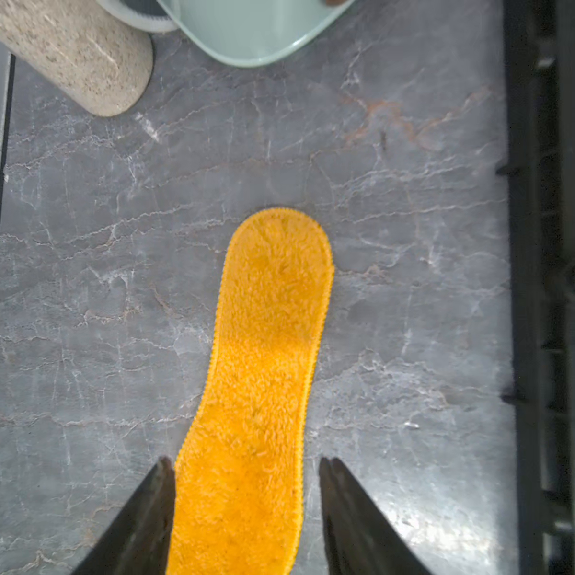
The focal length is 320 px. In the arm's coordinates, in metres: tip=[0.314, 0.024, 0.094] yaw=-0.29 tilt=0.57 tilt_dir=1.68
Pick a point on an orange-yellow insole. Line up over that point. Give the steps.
Orange-yellow insole: pixel (262, 379)
Going straight down, the gripper lands at: (284, 396)
Error right in the image ≈ -0.012 m
Error up in the image ≈ 0.008 m
Image right, in the arm's axes = (cos(yaw), sin(yaw)) = (cos(-0.29), sin(-0.29)) = (0.958, -0.286)
Image up, in the arm's axes = (-sin(yaw), cos(yaw)) = (0.286, 0.958)
Move = error right × image right + error up × image up = -0.012 × (0.958, -0.286) + 0.008 × (0.286, 0.958) = (-0.009, 0.011) m
Target = tip + move = (0.314, 0.024) + (-0.009, 0.011) = (0.305, 0.035) m
Length of the move = √((-0.009)² + 0.011²) = 0.014 m
Already lined up (within 0.02 m)? 0.014 < 0.02, so yes
